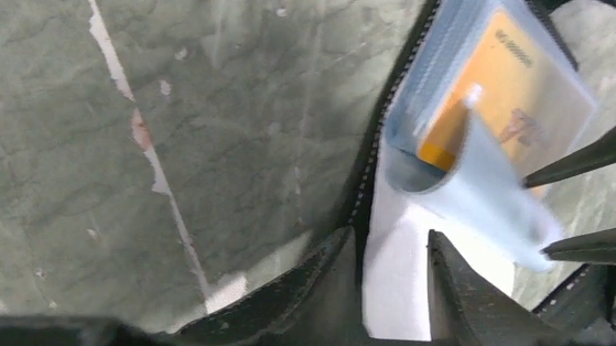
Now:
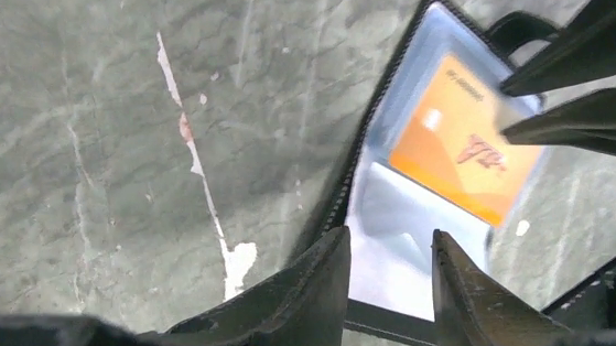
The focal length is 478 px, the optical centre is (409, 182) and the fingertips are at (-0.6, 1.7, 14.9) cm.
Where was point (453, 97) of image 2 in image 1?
[498, 66]
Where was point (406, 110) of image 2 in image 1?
[442, 88]
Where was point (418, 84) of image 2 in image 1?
[458, 52]
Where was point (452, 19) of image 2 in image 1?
out of view
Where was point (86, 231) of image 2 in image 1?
out of view
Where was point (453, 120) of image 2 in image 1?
[496, 94]
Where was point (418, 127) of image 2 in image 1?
[455, 107]
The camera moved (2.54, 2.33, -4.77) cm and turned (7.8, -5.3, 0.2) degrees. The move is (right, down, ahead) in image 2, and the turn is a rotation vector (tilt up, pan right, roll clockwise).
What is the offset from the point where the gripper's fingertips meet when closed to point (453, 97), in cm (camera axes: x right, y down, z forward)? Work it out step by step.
Same point in image 1: (498, 66)
Lens distortion: small
With the camera's turn undone = (498, 66) rotated by (-7.8, 5.3, -0.2) degrees = (542, 131)
Shift in x = 542 − 453 = 89 px
Pixels from centre = 542 − 409 = 133 px
Depth = (focal length × move right − pixels from centre × move ahead) / shift = (478 × 2.54 − 133 × (-4.77)) / 89 = (1214.12 − (-634.41)) / 89 = 1848.53 / 89 = 20.8 cm
Right of the camera = (x − centre x) × depth / focal length = (453 − 409) × 20.8 / 478 = 1.9 cm
Down from the camera = (y − centre y) × depth / focal length = (97 − 182) × 20.8 / 478 = -3.7 cm
Offset = (right, down, depth) − fingertips = (1.9, -3.7, 20.8) − (-0.6, 1.7, 14.9) = (2.5, -5.4, 5.9) cm
Is that point where the fingertips would close? no
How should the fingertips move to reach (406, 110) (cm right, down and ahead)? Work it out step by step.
Same point in image 1: (442, 88)
Lens distortion: small
With the camera's turn undone = (442, 88) rotated by (-7.8, 5.3, -0.2) degrees = (486, 153)
Shift in x = 486 − 406 = 80 px
Pixels from centre = 486 − 409 = 77 px
Depth = (focal length × move right − pixels from centre × move ahead) / shift = (478 × 2.54 − 77 × (-4.77)) / 80 = (1214.12 − (-367.29)) / 80 = 1581.41 / 80 = 19.8 cm
Right of the camera = (x − centre x) × depth / focal length = (406 − 409) × 19.8 / 478 = -0.1 cm
Down from the camera = (y − centre y) × depth / focal length = (110 − 182) × 19.8 / 478 = -3.0 cm
Offset = (right, down, depth) − fingertips = (-0.1, -3.0, 19.8) − (-0.6, 1.7, 14.9) = (0.5, -4.7, 4.9) cm
Is that point where the fingertips would close? no
